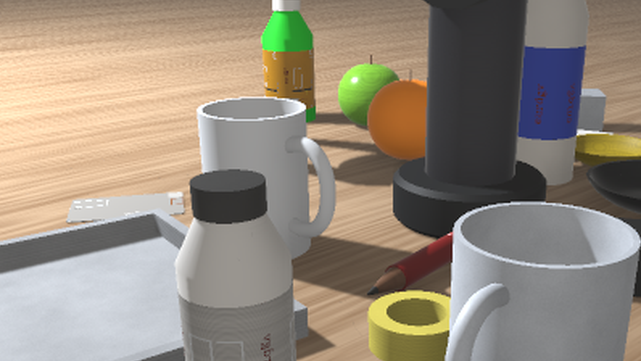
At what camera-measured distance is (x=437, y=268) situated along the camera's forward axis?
1.607 ft

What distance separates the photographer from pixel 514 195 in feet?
1.760

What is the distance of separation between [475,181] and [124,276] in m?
0.246

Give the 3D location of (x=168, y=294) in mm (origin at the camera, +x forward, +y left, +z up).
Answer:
(470, 90, -68)

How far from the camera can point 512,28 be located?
0.526m

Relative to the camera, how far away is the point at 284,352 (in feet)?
1.072

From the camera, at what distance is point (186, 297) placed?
0.317 m

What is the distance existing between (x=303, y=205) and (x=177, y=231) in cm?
8.6

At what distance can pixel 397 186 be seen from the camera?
0.574 meters

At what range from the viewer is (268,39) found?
0.874 meters

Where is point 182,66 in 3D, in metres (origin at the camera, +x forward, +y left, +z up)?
(1.268, 0.213, 0.175)

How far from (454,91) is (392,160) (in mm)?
213

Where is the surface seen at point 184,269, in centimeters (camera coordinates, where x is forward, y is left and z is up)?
(31.4, 5.4, -3.6)

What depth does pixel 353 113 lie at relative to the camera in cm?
85.4

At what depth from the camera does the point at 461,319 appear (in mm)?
297
